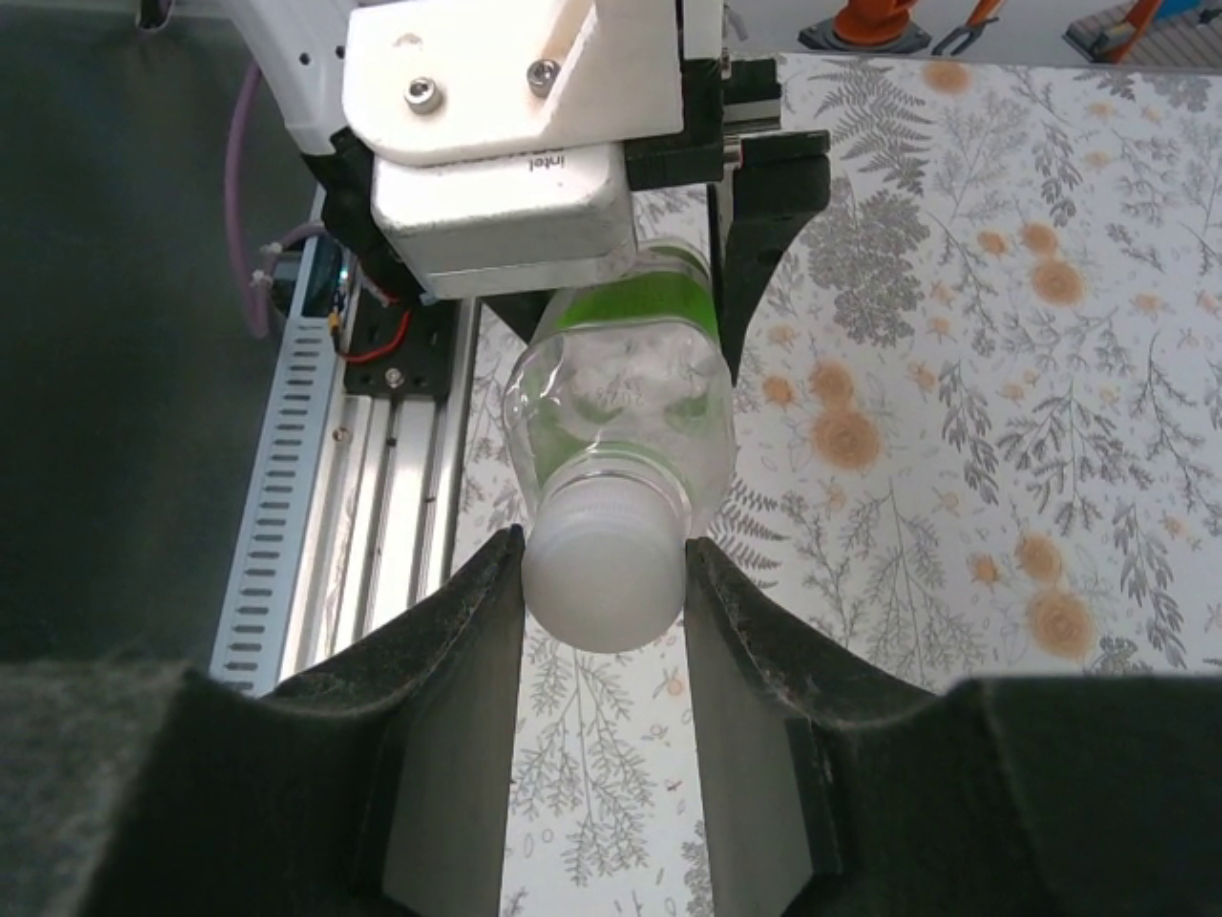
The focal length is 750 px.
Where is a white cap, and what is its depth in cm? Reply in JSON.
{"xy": [604, 568], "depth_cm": 13.7}
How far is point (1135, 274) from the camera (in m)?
0.570
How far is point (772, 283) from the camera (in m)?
0.555
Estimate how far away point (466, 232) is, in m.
0.121
